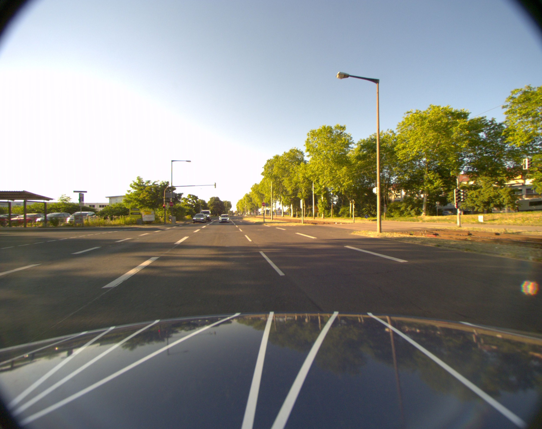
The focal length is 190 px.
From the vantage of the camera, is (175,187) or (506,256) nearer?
(506,256)

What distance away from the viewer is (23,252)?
8505 mm

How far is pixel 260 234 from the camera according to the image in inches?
569

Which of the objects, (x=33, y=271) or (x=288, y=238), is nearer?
(x=33, y=271)

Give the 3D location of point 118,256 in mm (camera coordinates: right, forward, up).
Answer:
(-6169, 7625, -1594)

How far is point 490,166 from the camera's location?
30.8 meters

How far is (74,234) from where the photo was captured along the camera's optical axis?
14861 mm

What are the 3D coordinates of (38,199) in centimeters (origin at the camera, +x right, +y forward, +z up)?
(-2461, 2009, 184)

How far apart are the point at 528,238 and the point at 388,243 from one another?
839 cm

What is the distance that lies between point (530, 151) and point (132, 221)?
5615 centimetres

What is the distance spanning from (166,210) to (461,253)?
36394 millimetres

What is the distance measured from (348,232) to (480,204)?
103 feet

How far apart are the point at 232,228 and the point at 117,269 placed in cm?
1545

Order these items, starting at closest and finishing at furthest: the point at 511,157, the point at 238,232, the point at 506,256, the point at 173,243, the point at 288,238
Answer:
the point at 506,256 → the point at 173,243 → the point at 288,238 → the point at 238,232 → the point at 511,157

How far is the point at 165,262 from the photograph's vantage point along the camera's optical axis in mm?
6711

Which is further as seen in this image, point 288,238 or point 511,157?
point 511,157

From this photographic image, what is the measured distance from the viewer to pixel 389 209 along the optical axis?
48.2 meters

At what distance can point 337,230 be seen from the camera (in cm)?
1691

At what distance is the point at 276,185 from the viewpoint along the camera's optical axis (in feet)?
200

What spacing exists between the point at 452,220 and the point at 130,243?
1486 inches

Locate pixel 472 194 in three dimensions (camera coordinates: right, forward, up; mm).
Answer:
(33331, 31636, 3606)

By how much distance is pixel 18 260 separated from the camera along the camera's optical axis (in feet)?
23.9

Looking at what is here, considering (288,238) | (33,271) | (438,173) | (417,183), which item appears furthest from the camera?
(417,183)
